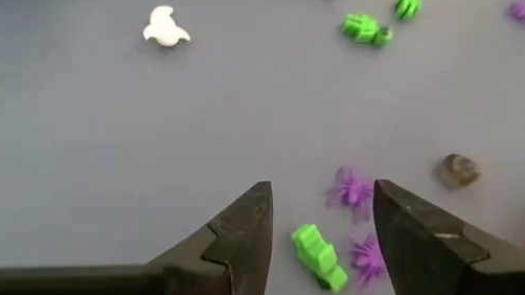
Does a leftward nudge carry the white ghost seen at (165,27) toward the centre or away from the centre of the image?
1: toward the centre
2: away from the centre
2
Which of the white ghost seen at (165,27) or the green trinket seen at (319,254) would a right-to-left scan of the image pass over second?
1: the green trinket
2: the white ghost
2
